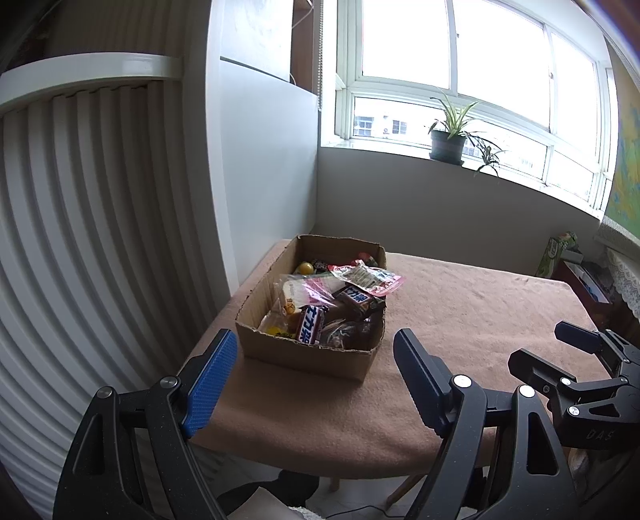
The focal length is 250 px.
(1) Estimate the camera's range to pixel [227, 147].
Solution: 321 millimeters
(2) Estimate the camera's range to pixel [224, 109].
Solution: 284 millimeters
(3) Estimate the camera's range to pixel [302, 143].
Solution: 674 millimeters
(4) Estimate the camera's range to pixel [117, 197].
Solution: 265 millimeters
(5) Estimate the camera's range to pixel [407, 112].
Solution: 1303 millimeters
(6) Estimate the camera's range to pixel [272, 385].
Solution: 260 millimeters
